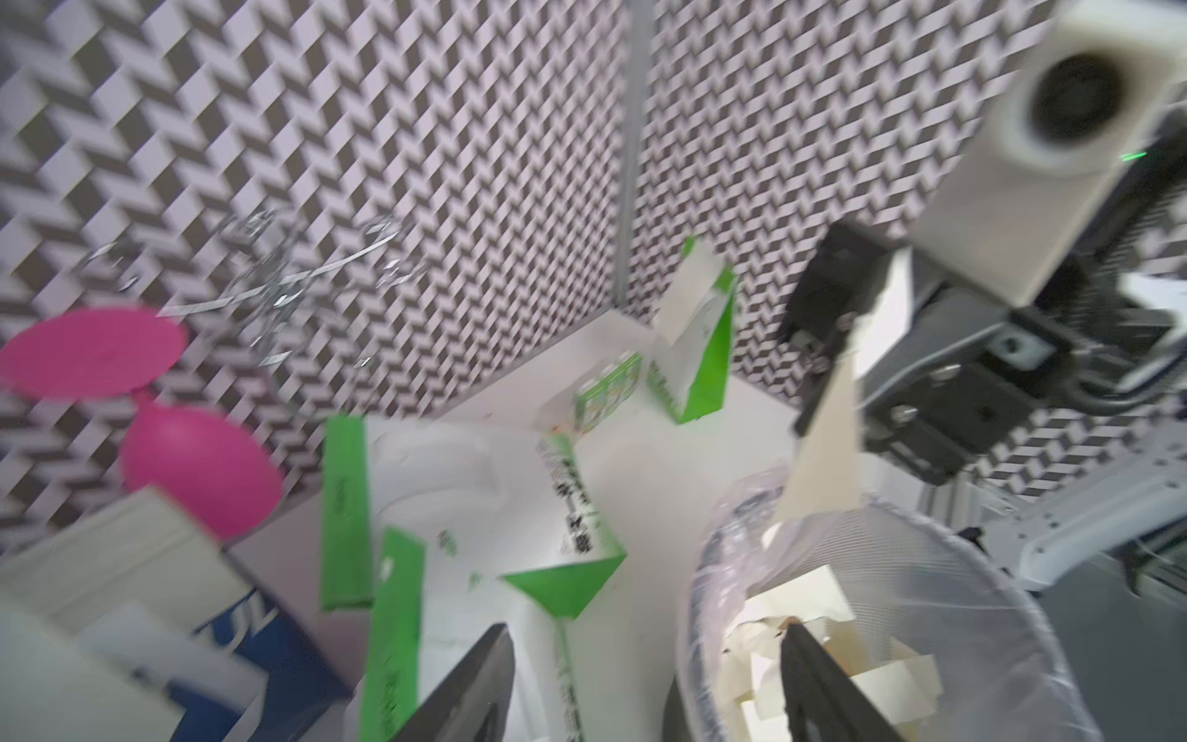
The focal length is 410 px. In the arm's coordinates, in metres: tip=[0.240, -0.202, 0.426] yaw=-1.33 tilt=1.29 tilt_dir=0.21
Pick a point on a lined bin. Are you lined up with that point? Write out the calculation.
Lined bin: at (962, 551)
Where the gripper would land if lowered straight down: below the image
Gap right in the image ≈ 0.253 m
Gap up in the image ≈ 0.112 m
Image right, in the arm's axes = (cos(yaw), sin(yaw)) = (cos(-1.33), sin(-1.33)) = (0.238, -0.971)
Image up, in the arm's axes = (-sin(yaw), cos(yaw)) = (0.971, 0.238)
Move = gap right × image right + gap up × image up = 0.253 × (0.238, -0.971) + 0.112 × (0.971, 0.238) = (0.169, -0.219) m
Goal = tip + move = (0.240, -0.202) + (0.169, -0.219) = (0.409, -0.421) m
Length of the move = √(0.169² + (-0.219)²) = 0.277 m
Lined up (within 0.02 m)? 0.277 ≥ 0.02, so no
